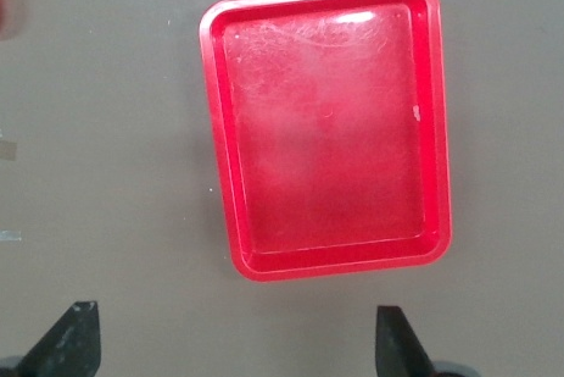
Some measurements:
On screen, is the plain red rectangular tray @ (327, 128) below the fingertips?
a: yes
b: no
b
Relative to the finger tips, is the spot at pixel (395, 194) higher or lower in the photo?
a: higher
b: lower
a
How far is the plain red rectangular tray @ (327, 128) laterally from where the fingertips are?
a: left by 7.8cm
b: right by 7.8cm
b
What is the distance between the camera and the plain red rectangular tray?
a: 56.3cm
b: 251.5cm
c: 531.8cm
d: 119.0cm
a
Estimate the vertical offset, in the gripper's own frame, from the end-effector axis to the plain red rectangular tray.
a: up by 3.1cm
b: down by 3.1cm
a
